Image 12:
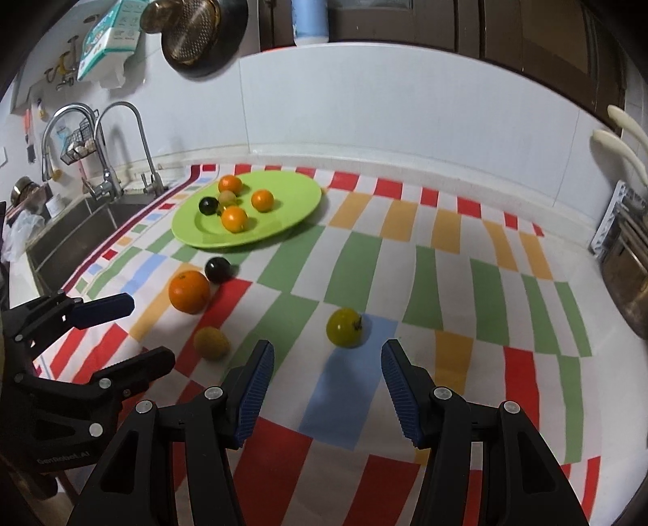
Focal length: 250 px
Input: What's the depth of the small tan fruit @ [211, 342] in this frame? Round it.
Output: 16 centimetres
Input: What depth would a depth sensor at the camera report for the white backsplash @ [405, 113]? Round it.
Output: 30 centimetres
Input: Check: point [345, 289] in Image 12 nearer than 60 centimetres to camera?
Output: Yes
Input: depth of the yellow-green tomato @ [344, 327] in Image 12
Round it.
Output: 17 centimetres
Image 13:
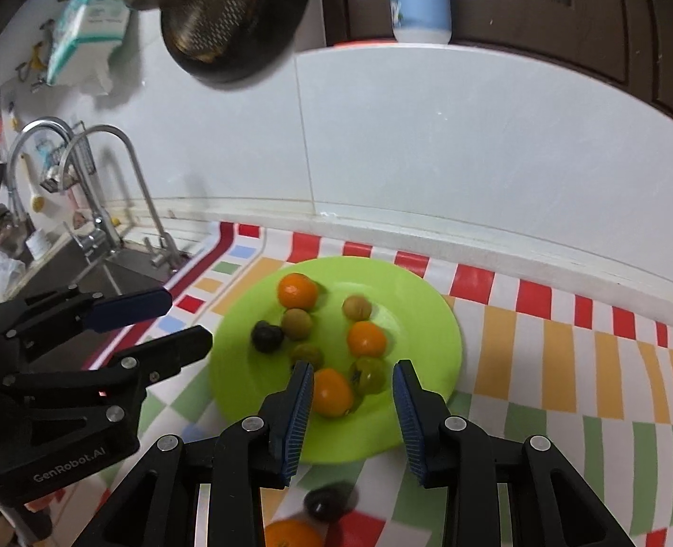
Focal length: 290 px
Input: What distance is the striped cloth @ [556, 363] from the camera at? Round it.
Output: 20 centimetres
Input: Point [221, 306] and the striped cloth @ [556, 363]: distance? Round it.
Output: 35 centimetres
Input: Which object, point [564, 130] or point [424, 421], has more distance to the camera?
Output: Point [564, 130]
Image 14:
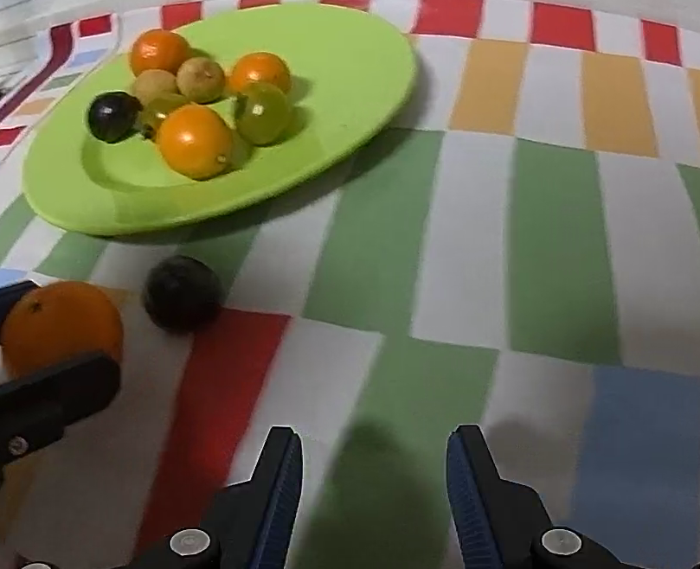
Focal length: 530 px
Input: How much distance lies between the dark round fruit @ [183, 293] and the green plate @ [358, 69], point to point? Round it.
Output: 16 centimetres
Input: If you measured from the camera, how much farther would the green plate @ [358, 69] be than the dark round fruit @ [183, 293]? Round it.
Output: 9 centimetres
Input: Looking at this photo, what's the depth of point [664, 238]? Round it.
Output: 18 centimetres
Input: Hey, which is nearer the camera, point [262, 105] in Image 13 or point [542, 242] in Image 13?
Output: Point [542, 242] in Image 13
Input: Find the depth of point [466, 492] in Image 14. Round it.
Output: 10 centimetres
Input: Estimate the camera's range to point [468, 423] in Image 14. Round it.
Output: 15 centimetres
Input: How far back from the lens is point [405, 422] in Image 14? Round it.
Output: 15 centimetres
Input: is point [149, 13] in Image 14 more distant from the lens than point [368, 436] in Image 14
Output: Yes
